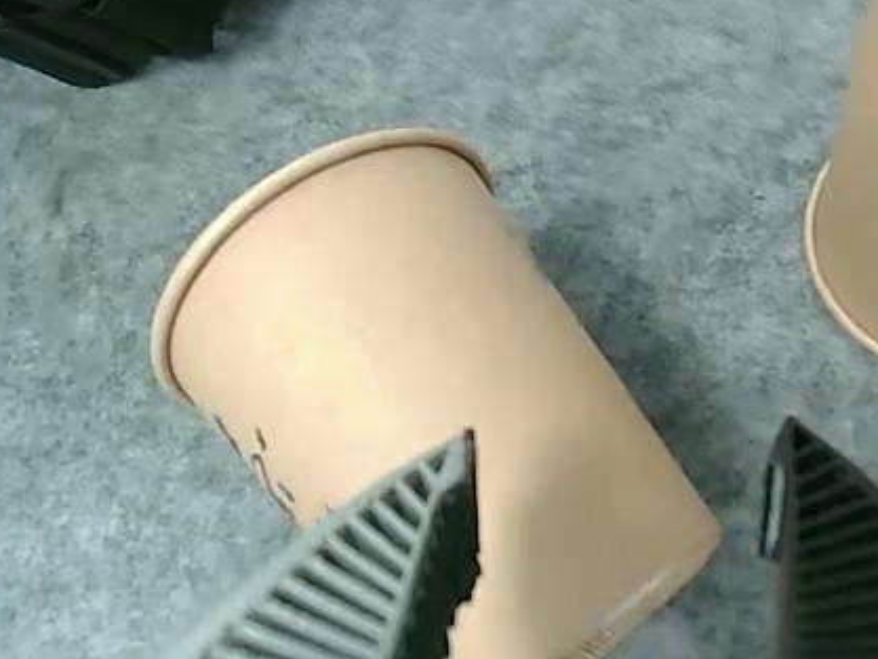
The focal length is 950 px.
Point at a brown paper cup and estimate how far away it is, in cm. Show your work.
Location: (363, 310)
Endpoints: (315, 519), (563, 303)
Apparent size = sqrt((563 - 315)^2 + (519 - 303)^2) = 329 px
True size: about 5.6 cm
Distance = focal length * true size / apparent size = 950 * 5.6 / 329 = 16.2 cm
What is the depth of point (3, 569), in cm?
22.4
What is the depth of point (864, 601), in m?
0.092
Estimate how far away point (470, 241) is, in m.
0.169
